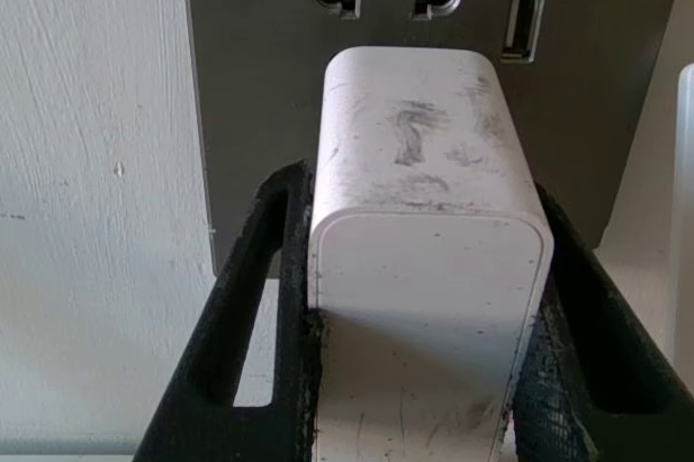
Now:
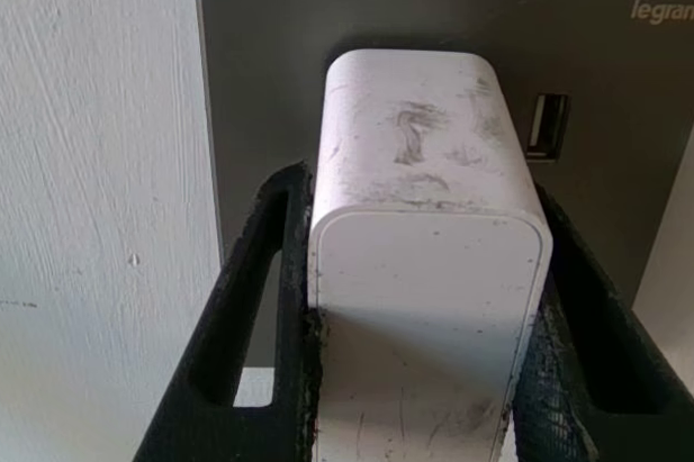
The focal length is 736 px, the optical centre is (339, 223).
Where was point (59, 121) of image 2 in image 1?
[43, 23]
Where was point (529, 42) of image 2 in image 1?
out of view
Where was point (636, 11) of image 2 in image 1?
out of view
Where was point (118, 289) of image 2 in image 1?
[104, 200]
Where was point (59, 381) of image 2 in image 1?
[47, 297]
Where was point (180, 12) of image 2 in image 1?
out of view
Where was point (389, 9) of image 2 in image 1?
out of view
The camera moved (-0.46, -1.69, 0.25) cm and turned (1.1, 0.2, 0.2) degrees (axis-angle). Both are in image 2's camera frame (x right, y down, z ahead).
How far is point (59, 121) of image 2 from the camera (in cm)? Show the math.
Match in image 1: (43, 23)
Lens distortion: small
With the camera's turn undone = (43, 23) rotated by (-1.1, -0.2, -0.2) degrees = (41, 39)
Disparity in y = 39 - 121 = -82 px
Pixels from centre = 39 - 223 = -184 px
Depth = (focal length × move down - pixels from centre × move ahead) / disparity = (736 × (-1.69) - (-184) × 0.25) / (-82) = (-1243.84 - (-46)) / (-82) = -1197.84 / (-82) = 14.6 cm
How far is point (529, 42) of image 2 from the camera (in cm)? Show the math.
Match in image 1: out of view, so can't triangulate
Depth ≈ 12.6 cm
